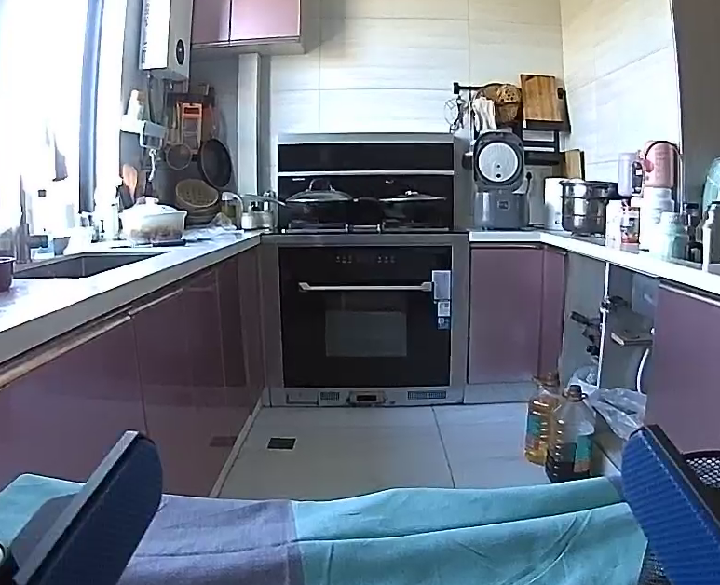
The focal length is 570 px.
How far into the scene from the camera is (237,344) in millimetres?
2119

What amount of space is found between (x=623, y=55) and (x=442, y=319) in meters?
1.413

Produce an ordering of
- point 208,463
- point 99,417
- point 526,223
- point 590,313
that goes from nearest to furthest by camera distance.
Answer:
point 99,417
point 208,463
point 590,313
point 526,223

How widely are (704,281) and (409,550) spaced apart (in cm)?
107.1

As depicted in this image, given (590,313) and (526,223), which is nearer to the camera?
(590,313)

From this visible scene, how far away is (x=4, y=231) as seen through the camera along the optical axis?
133.4 centimetres

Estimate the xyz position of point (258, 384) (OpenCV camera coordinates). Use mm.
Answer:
(-447, 404, 2484)

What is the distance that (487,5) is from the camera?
2.812 metres

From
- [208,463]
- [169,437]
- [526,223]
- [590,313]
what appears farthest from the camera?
[526,223]

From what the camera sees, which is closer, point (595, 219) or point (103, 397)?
point (103, 397)

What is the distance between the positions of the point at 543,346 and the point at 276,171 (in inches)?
62.36

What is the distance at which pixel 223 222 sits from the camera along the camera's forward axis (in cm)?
282.1

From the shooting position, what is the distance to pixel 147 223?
2.033m

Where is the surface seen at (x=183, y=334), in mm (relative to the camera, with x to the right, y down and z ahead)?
(-480, 117, 1506)

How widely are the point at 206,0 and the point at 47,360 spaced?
2.426 metres

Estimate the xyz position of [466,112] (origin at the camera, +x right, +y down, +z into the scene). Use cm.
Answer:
(55.4, -94.5, 287.8)

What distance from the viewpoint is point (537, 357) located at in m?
2.582

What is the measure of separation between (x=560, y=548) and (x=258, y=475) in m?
1.745

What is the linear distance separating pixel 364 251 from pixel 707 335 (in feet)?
5.280

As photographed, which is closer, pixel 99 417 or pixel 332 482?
pixel 99 417

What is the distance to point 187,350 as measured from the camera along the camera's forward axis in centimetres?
154.5

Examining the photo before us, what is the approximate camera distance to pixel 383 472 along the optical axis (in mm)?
1986

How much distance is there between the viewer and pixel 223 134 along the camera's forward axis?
294.4 centimetres
